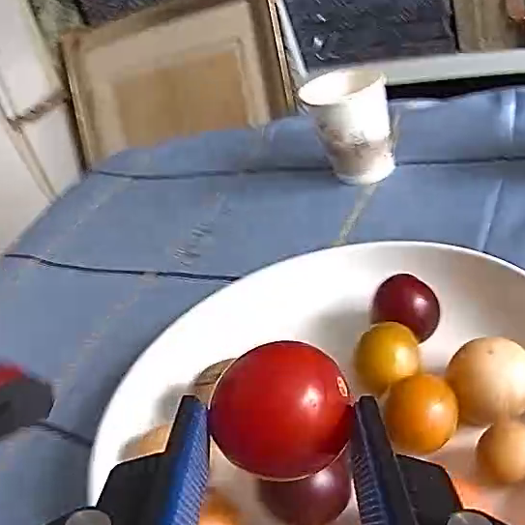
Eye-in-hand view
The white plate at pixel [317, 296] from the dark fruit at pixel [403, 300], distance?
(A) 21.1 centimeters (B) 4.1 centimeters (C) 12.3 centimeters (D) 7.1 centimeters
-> (D)
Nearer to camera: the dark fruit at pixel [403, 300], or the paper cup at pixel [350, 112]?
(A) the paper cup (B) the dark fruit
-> (B)
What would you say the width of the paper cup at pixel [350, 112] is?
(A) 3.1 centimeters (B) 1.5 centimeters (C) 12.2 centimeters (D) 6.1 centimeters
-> (D)
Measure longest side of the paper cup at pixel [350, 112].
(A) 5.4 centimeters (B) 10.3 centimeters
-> (B)
